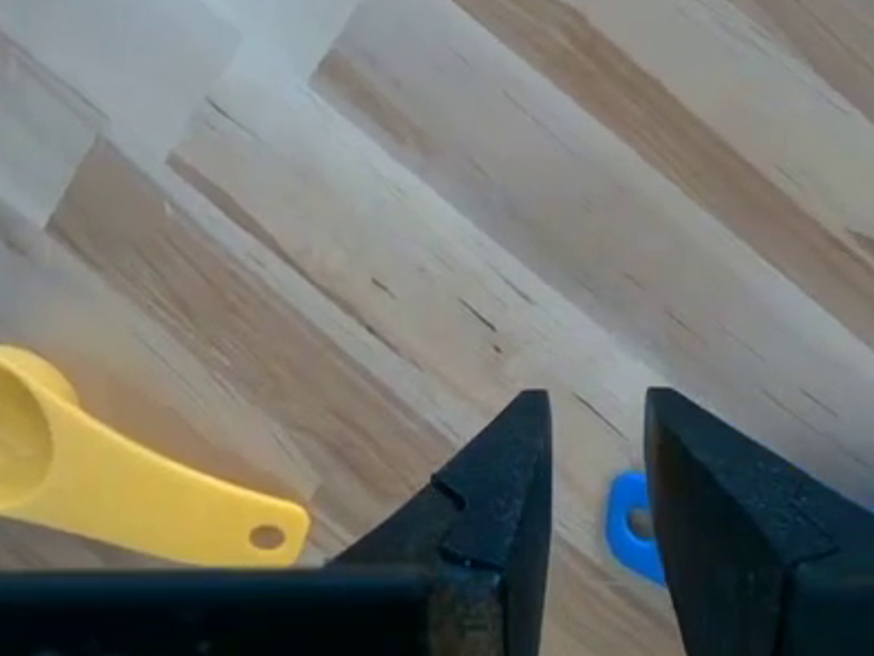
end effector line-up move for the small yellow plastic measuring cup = 18.0 cm to the left, 7.4 cm down.
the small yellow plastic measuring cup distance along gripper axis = 10.0 cm.
